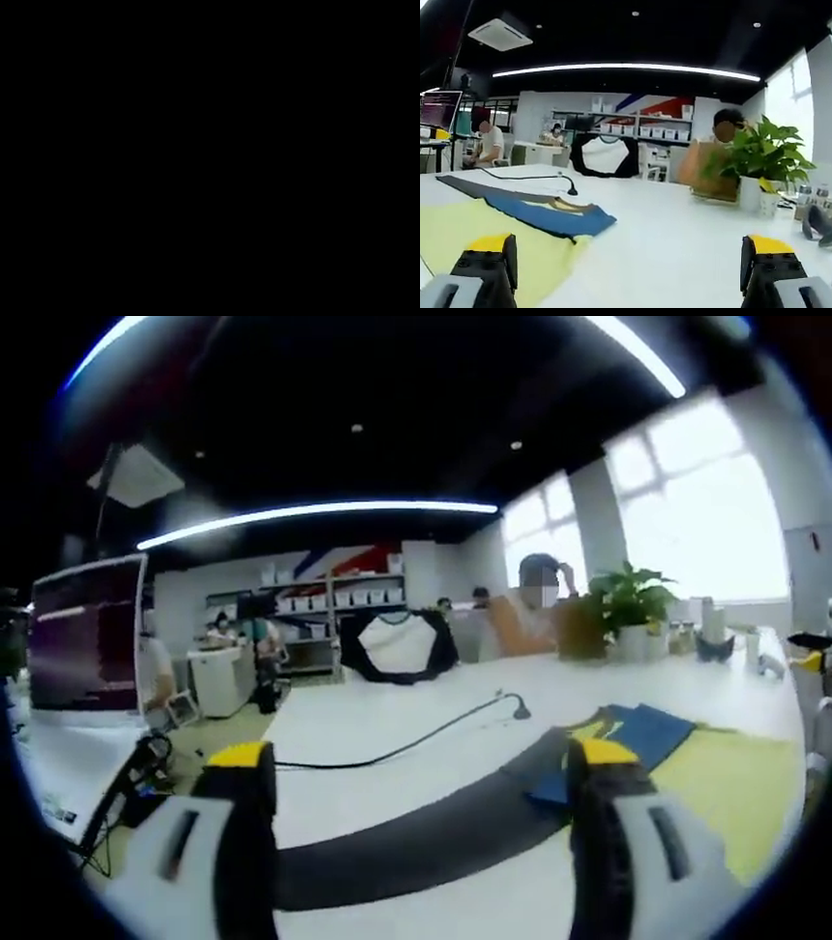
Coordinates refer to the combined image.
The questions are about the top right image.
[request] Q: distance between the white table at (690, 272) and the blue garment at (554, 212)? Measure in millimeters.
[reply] 341 mm
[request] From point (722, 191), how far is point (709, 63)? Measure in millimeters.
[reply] 3421 mm
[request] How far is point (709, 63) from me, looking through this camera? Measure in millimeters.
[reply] 3423 mm
